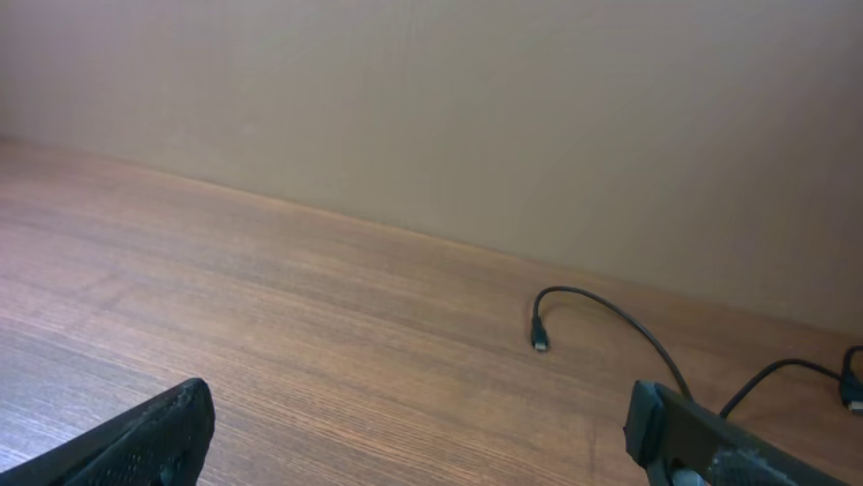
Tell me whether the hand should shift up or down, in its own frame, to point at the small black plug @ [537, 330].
It's down in the gripper's frame.
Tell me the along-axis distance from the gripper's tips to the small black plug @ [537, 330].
Roughly 0.307 m ahead of the tips.
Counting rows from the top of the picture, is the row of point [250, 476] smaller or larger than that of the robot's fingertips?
The row number is larger for point [250, 476].
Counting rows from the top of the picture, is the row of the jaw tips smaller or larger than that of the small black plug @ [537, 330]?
The row number is larger for the jaw tips.
